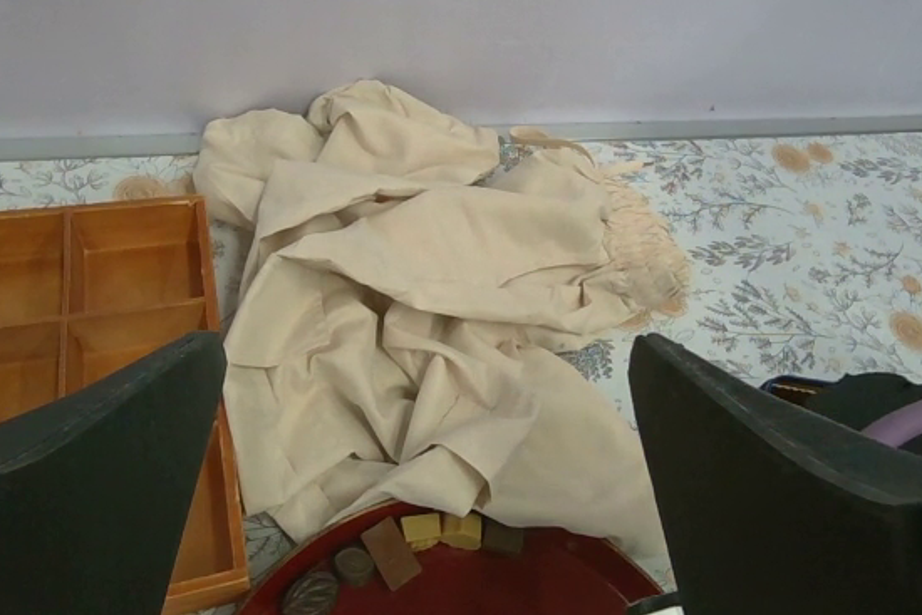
[INFO] gripper approach offset of the cloth at (426, 279): 216 millimetres.
[INFO] the red plate at (545, 599) L/R of the gripper: Right.
[INFO] the wooden tray at (7, 304) from gripper fingertips: 433 millimetres.
[INFO] side shift to align with the cloth at (426, 279): Left by 6 millimetres.
